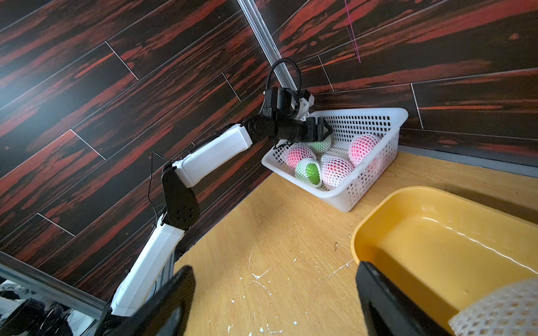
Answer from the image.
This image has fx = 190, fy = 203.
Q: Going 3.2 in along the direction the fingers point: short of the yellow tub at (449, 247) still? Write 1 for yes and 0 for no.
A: 1
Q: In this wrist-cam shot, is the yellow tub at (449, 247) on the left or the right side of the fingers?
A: right
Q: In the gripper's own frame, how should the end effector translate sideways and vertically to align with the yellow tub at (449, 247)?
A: 10.2 in right, 5.4 in down
